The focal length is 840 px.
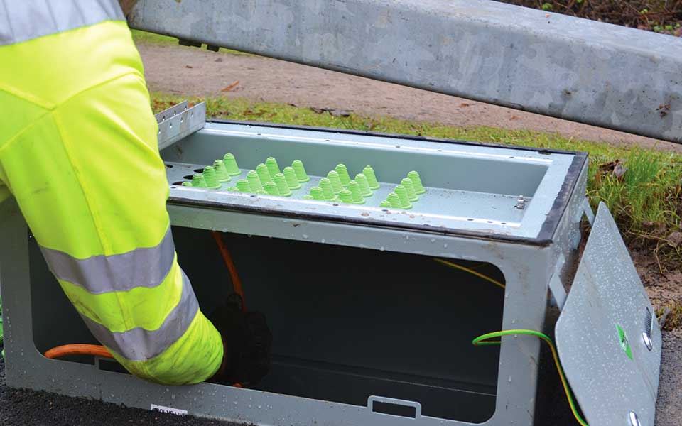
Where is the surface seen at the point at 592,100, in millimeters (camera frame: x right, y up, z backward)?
(670, 299, -2240)

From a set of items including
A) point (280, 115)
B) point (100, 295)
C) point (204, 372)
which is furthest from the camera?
point (280, 115)

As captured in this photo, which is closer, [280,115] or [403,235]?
[403,235]

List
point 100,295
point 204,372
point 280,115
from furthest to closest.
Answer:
point 280,115 → point 204,372 → point 100,295

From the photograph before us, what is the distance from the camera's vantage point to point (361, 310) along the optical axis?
102 inches

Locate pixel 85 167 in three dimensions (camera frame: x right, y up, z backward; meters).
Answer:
(-0.46, 0.08, -1.52)

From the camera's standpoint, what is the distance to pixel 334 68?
2.27m

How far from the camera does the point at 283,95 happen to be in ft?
15.5

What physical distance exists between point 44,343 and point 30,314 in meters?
0.18

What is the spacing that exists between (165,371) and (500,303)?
1.05 metres

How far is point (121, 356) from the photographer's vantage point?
174 cm

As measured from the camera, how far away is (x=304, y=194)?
230 centimetres

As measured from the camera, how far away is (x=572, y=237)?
2160 millimetres

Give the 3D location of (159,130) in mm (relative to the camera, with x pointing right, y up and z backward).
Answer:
(-478, 218, -2217)

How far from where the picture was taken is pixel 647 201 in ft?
9.96

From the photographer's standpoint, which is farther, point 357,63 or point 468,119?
point 468,119

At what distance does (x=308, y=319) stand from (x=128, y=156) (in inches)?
47.6

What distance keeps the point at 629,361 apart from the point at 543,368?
22cm

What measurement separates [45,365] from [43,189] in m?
0.80

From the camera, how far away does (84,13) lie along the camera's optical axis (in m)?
1.49

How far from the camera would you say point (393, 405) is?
2.53 metres

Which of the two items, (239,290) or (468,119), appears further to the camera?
(468,119)

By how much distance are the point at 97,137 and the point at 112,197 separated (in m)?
0.11
